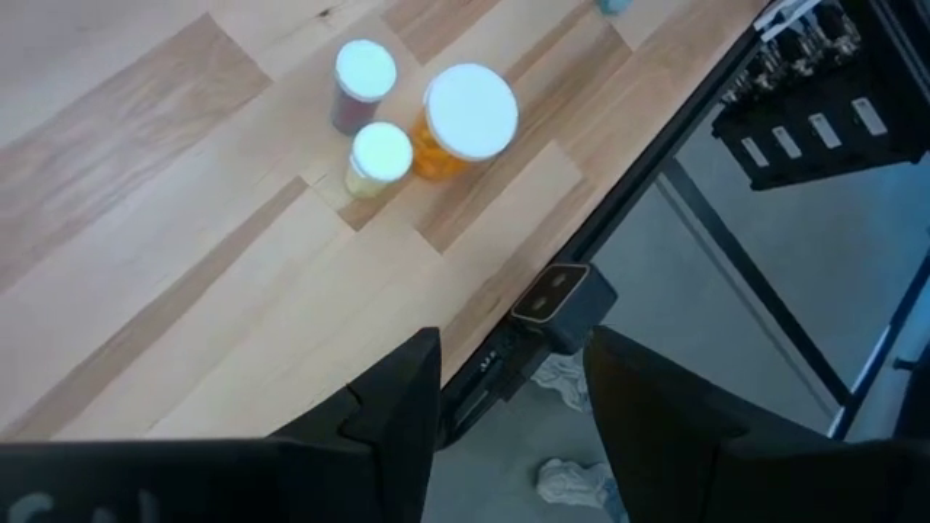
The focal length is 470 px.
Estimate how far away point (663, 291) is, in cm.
136.2
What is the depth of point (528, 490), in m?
1.215
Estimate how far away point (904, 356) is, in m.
1.768
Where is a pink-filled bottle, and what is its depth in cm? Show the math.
Pixel: (366, 67)
Opposite edges: (337, 86), (389, 90)
Apparent size = √((389 - 337)² + (90 - 86)²) = 52 px
Actual size ≈ 2.3 cm
Distance from the camera = focal length · actual size / apparent size = 470 · 2.3 / 52 = 20.8 cm
